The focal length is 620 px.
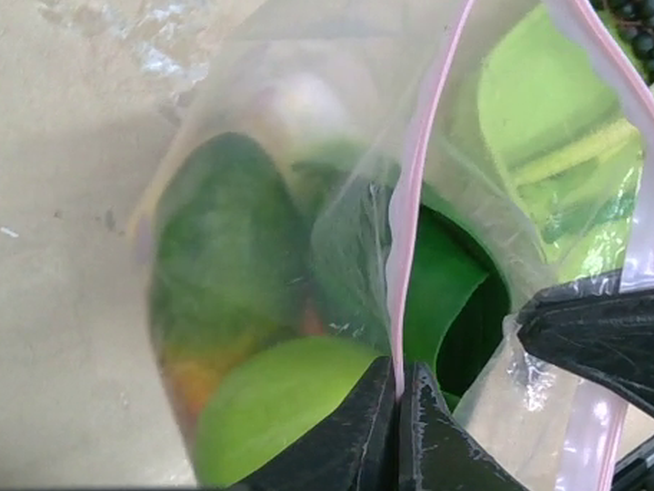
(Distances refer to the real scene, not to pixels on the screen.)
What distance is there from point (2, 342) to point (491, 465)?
0.374 m

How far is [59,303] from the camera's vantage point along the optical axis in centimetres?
40.1

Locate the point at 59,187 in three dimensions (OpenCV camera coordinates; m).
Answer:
(-0.157, -0.034, 0.403)

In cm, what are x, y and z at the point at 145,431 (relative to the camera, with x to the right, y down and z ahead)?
(-11.4, 12.0, 41.9)

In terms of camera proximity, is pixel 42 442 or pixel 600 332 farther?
pixel 42 442

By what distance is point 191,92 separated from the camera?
1.435 ft

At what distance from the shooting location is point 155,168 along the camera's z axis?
42.6 centimetres

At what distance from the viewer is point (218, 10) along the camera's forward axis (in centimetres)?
44.6

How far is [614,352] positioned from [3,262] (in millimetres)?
356

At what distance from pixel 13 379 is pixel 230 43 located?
0.249m

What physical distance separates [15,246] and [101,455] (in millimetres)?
137

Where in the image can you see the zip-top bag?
[248,78]

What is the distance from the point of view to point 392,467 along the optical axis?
0.266 feet

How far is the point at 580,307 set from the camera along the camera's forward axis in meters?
0.138

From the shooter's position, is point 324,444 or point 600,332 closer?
point 324,444

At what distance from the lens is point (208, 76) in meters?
0.440

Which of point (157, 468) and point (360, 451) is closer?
point (360, 451)

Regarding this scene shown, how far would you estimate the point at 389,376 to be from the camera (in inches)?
4.87
